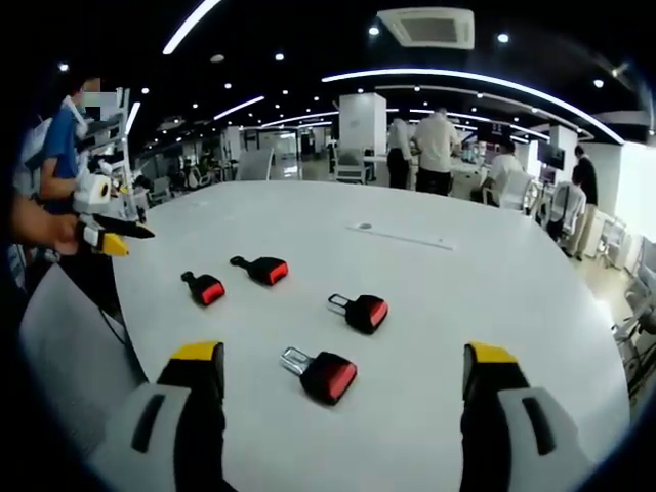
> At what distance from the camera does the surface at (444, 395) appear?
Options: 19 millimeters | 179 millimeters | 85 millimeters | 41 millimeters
179 millimeters
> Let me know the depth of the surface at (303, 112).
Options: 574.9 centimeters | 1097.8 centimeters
574.9 centimeters
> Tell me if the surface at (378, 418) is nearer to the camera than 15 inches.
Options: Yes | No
Yes
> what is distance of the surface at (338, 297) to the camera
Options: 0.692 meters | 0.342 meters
0.342 meters
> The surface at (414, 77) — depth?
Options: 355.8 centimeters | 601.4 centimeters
355.8 centimeters
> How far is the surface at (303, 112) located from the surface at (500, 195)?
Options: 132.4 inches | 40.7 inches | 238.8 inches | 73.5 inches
238.8 inches
